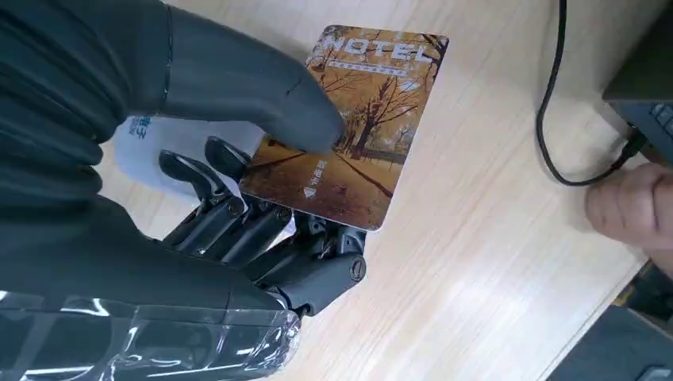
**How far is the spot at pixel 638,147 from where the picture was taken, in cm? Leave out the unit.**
30

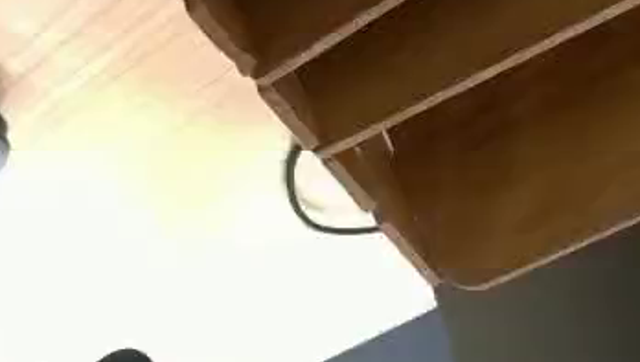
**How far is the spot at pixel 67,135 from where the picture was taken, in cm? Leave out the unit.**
34

